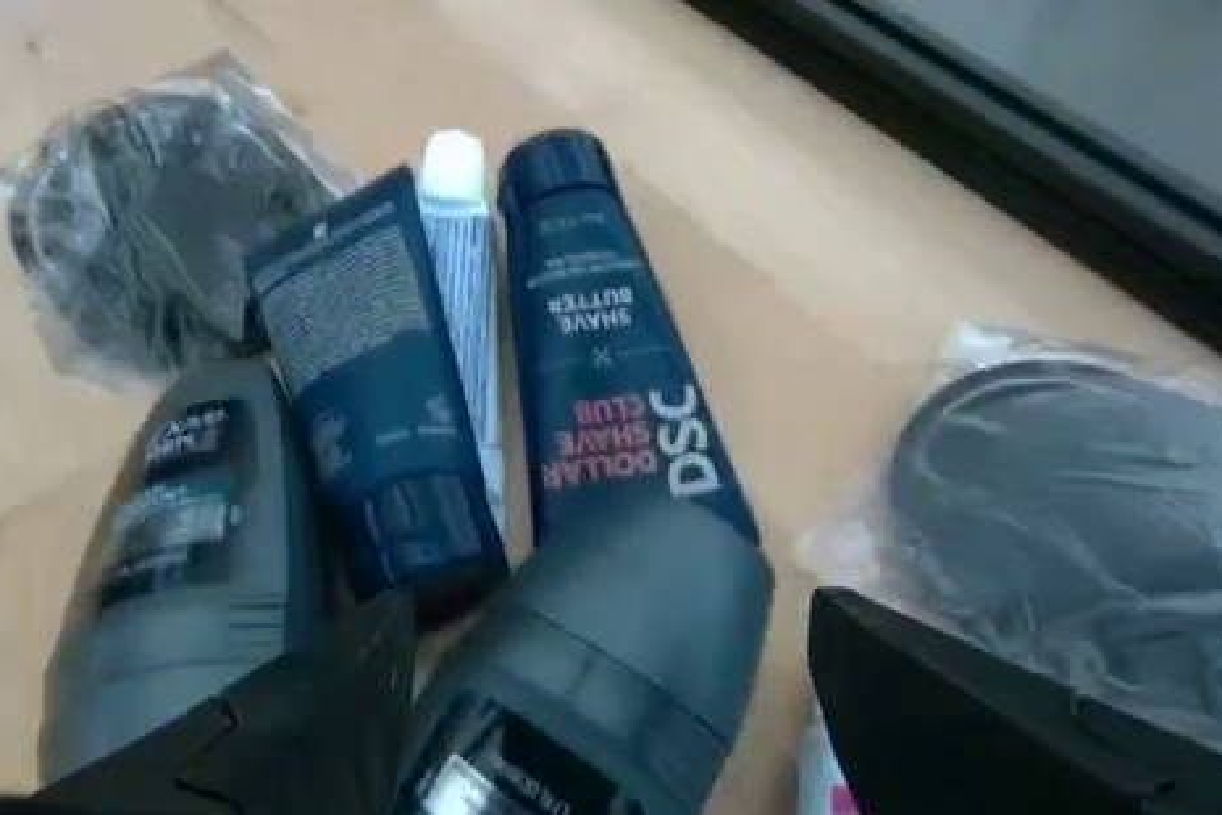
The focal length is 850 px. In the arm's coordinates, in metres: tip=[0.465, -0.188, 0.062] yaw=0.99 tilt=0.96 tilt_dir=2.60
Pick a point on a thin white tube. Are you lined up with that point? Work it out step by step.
Thin white tube: at (458, 251)
Where the gripper would land, going straight down: (605, 671)
Error right in the image: about -0.027 m
Error up in the image: about 0.105 m
Image right, in the arm's axes = (cos(yaw), sin(yaw)) = (cos(0.99), sin(0.99)) = (0.549, 0.836)
Image up, in the arm's axes = (-sin(yaw), cos(yaw)) = (-0.836, 0.549)
Move = error right * image right + error up * image up = -0.027 * (0.549, 0.836) + 0.105 * (-0.836, 0.549) = (-0.103, 0.035) m
Goal = tip + move = (0.465, -0.188) + (-0.103, 0.035) = (0.362, -0.153) m
Distance to move = sqrt((-0.103)^2 + 0.035^2) = 0.109 m
Lined up (within 0.02 m)? 0.109 >= 0.02, so no
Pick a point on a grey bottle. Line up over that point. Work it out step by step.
Grey bottle: at (576, 711)
Where the gripper would land, going straight down: (605, 671)
Error right in the image: about -0.004 m
Error up in the image: about -0.006 m
Image right, in the arm's axes = (cos(yaw), sin(yaw)) = (cos(0.99), sin(0.99)) = (0.549, 0.836)
Image up, in the arm's axes = (-sin(yaw), cos(yaw)) = (-0.836, 0.549)
Move = error right * image right + error up * image up = -0.004 * (0.549, 0.836) + (-0.006) * (-0.836, 0.549) = (0.003, -0.007) m
Goal = tip + move = (0.465, -0.188) + (0.003, -0.007) = (0.468, -0.195) m
Distance to move = sqrt(0.003^2 + (-0.007)^2) = 0.008 m
Already lined up (within 0.02 m)? 0.008 < 0.02, so yes
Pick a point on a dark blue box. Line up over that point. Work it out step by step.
Dark blue box: at (371, 382)
Where the gripper would land, going straight down: (605, 671)
Error right in the image: about -0.041 m
Error up in the image: about 0.060 m
Image right, in the arm's axes = (cos(yaw), sin(yaw)) = (cos(0.99), sin(0.99)) = (0.549, 0.836)
Image up, in the arm's axes = (-sin(yaw), cos(yaw)) = (-0.836, 0.549)
Move = error right * image right + error up * image up = -0.041 * (0.549, 0.836) + 0.060 * (-0.836, 0.549) = (-0.073, -0.001) m
Goal = tip + move = (0.465, -0.188) + (-0.073, -0.001) = (0.392, -0.189) m
Distance to move = sqrt((-0.073)^2 + (-0.001)^2) = 0.073 m
Already lined up (within 0.02 m)? 0.073 >= 0.02, so no
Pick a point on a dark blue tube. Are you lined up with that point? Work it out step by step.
Dark blue tube: at (589, 327)
Where the gripper would land, going straight down: (605, 671)
Error right in the image: about 0.001 m
Error up in the image: about 0.083 m
Image right, in the arm's axes = (cos(yaw), sin(yaw)) = (cos(0.99), sin(0.99)) = (0.549, 0.836)
Image up, in the arm's axes = (-sin(yaw), cos(yaw)) = (-0.836, 0.549)
Move = error right * image right + error up * image up = 0.001 * (0.549, 0.836) + 0.083 * (-0.836, 0.549) = (-0.069, 0.046) m
Goal = tip + move = (0.465, -0.188) + (-0.069, 0.046) = (0.396, -0.142) m
Distance to move = sqrt((-0.069)^2 + 0.046^2) = 0.083 m
Lined up (within 0.02 m)? 0.083 >= 0.02, so no
